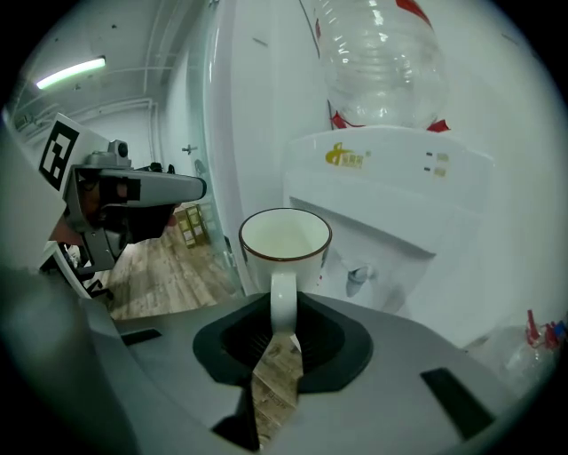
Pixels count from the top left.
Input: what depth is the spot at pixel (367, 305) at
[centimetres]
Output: About 19.4 centimetres from the camera.
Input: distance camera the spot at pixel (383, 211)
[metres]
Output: 0.120 metres, roughly.
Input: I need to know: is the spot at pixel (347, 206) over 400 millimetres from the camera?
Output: no
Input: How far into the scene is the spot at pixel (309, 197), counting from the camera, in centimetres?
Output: Close to 21.6 centimetres.
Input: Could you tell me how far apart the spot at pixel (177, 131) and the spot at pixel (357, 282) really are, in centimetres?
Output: Around 255.7 centimetres.
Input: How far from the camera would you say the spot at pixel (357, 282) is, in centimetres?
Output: Maybe 20.3 centimetres.
